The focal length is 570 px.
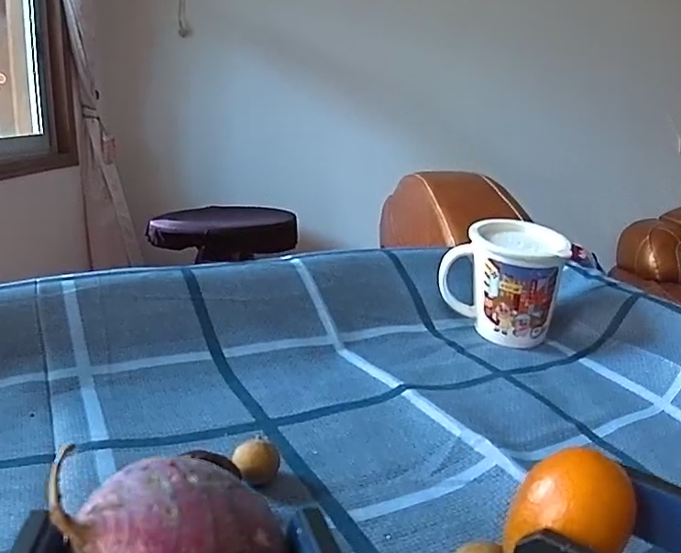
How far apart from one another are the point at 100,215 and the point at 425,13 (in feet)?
5.84

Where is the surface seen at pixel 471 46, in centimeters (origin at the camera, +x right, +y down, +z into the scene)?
(67.6, -108.8, 246.4)

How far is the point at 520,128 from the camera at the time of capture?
256.3cm

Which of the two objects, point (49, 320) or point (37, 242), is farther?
point (37, 242)

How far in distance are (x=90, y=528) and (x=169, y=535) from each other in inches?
0.63

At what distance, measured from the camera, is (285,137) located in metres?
2.57

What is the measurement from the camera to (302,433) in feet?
1.10

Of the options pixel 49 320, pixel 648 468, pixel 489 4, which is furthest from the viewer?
pixel 489 4

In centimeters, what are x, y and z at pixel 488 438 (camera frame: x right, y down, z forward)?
(9.4, 9.2, 32.4)

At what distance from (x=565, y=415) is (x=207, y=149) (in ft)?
7.92

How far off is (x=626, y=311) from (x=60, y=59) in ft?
7.68

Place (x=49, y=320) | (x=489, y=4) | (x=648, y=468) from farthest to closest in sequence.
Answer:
(x=489, y=4), (x=49, y=320), (x=648, y=468)

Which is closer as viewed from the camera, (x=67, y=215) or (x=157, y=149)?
(x=67, y=215)

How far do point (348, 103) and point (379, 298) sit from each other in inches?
85.24

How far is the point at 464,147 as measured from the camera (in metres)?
2.58

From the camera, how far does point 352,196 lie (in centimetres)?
263.7

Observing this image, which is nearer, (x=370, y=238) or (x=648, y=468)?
(x=648, y=468)

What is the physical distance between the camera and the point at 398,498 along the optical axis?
277mm

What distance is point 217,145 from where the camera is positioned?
8.404 ft

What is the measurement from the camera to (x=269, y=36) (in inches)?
96.14

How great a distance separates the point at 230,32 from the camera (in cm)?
242.9

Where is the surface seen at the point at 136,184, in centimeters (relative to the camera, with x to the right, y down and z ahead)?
(-96.1, -46.9, 256.9)

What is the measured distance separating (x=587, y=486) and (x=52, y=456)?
0.29 meters
